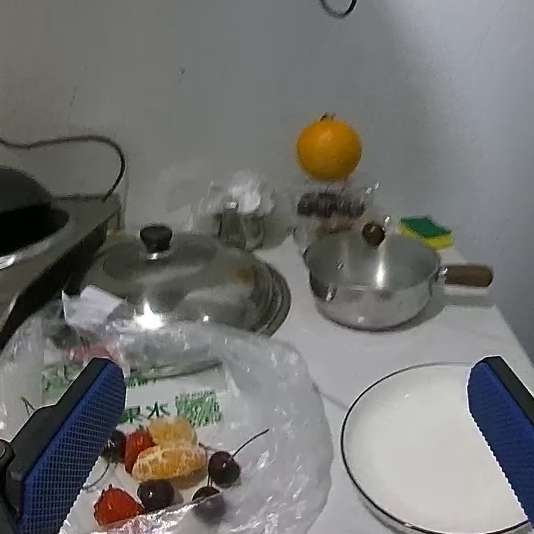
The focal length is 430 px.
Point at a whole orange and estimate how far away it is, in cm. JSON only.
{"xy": [327, 150], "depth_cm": 59.4}
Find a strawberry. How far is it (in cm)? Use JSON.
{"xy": [116, 506], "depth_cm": 24.0}
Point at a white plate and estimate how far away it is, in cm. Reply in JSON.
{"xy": [425, 471], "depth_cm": 29.1}
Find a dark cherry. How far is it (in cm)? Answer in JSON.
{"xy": [155, 494], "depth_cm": 26.2}
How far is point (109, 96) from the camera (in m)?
0.737
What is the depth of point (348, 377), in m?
0.418
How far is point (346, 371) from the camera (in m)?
0.428
